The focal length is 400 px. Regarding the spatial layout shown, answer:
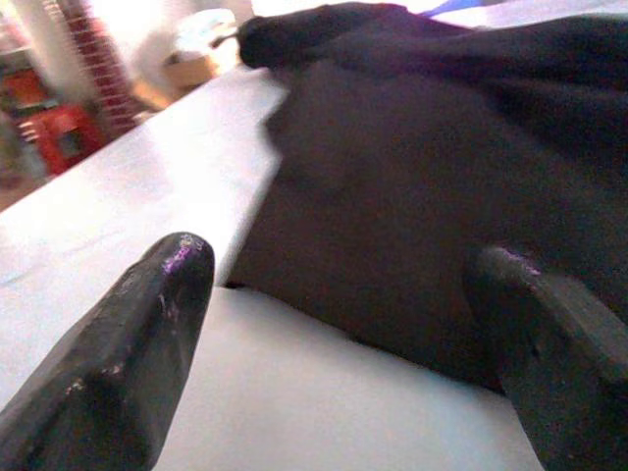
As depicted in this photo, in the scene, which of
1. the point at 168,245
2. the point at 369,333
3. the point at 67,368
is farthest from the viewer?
the point at 369,333

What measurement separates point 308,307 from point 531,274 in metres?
0.060

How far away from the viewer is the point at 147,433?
6.5 centimetres

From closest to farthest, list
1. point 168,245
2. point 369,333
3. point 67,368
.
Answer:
1. point 67,368
2. point 168,245
3. point 369,333

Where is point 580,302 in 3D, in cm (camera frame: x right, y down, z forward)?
(4.5, 1.2, 6.8)

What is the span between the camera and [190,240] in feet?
0.294

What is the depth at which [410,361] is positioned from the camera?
0.102 metres

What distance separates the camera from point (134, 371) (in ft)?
0.198

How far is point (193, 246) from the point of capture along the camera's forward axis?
88 millimetres

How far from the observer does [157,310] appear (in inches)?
2.68

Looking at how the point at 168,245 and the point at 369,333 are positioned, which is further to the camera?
the point at 369,333

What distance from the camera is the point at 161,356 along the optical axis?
68 millimetres

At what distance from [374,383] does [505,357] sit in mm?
34

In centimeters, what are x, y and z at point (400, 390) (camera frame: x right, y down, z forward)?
(2.1, 3.9, 10.0)

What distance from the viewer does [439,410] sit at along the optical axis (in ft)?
0.308

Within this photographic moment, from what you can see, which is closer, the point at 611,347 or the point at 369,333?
the point at 611,347

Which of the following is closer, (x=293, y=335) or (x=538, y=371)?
(x=538, y=371)

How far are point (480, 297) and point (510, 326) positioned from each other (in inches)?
0.49

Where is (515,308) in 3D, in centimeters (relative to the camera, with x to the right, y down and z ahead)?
(3.9, 1.5, 7.9)

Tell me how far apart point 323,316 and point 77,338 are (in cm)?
6.6

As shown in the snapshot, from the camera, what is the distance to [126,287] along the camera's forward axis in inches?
2.75
